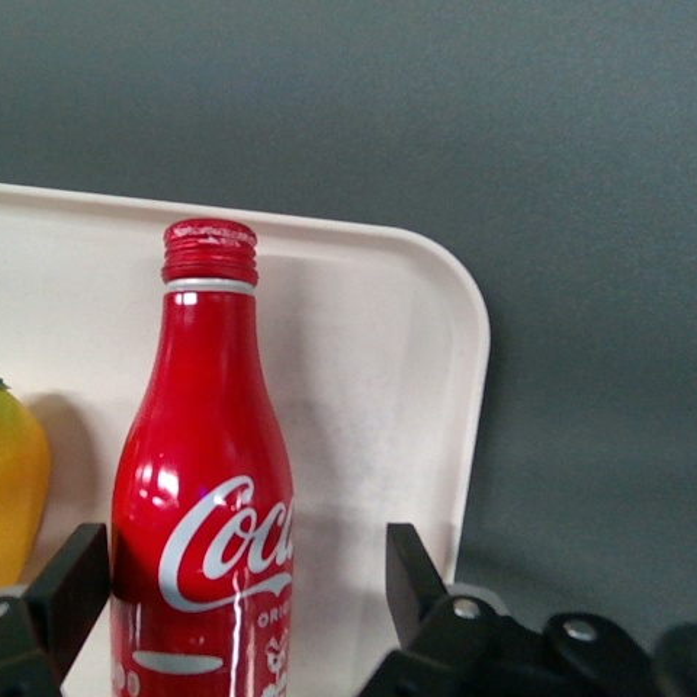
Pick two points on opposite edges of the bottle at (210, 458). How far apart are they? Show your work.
Physical size ≈ 4.4 cm
Endpoints: (121, 458), (288, 458)
Size in pixels = 288 − 121 = 167 px
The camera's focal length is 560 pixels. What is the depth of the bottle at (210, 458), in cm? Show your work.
Depth = focal length × physical size ÷ size in pixels = 560 × 4.4 ÷ 167 = 14.8 cm
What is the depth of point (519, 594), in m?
0.179
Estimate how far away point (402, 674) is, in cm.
7.6
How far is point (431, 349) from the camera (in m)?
0.188
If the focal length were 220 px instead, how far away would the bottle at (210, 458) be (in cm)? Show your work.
Depth = focal length × physical size ÷ size in pixels = 220 × 4.4 ÷ 167 = 5.8 cm
